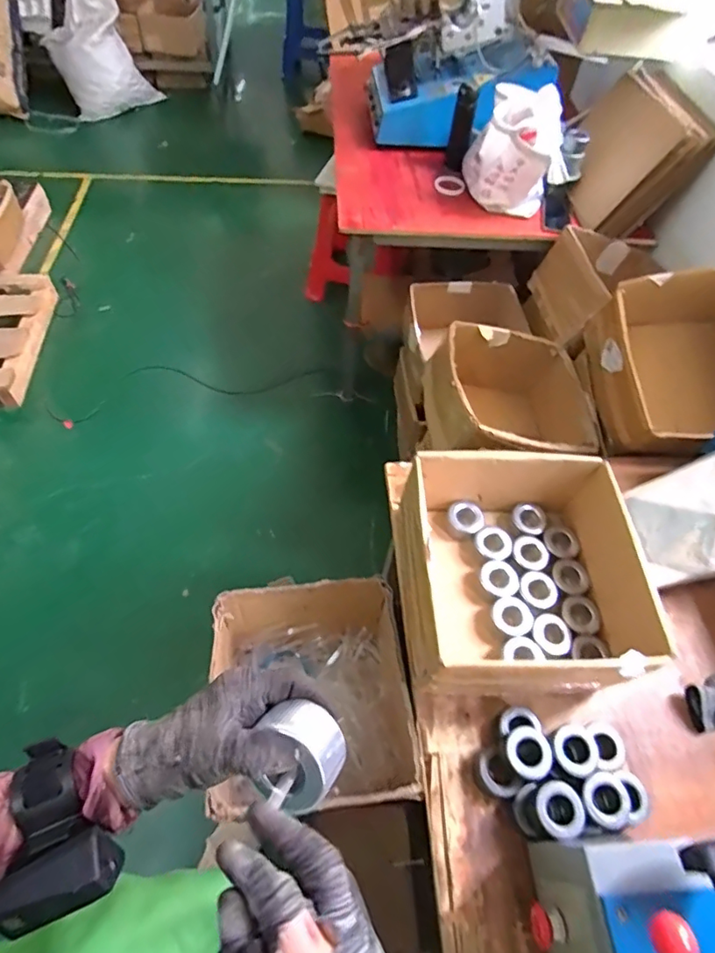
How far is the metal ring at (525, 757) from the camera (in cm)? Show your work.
Opposite edges: (528, 726), (528, 782)
Real size ≈ 7.6 cm
Size in pixels = 782 - 726 = 56 px
Focal length ≈ 520 px
Depth = focal length × real size / size in pixels = 520 × 7.6 / 56 = 70.6 cm
